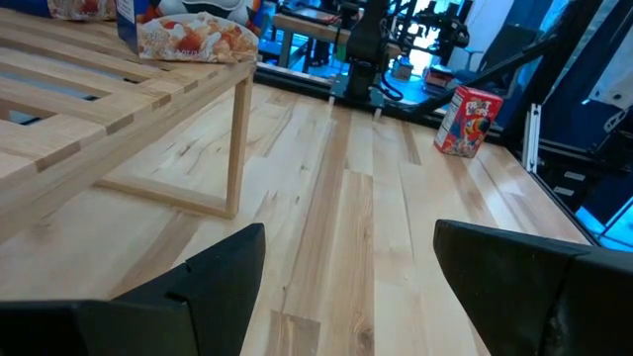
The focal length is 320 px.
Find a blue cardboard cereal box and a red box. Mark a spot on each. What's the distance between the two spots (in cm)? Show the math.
Blue cardboard cereal box: at (174, 30), depth ≈ 18.4 cm
Red box: at (476, 104), depth ≈ 58.6 cm
Offset across the image ≈ 37.6 cm
Depth offset = 58.6 - 18.4 = 40.2 cm
Distance = sqrt(offset across the image^2 + depth offset^2) = sqrt(37.6^2 + 40.2^2) = 55.0 cm
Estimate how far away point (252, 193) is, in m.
0.387
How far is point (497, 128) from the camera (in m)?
0.776
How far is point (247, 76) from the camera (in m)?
0.265
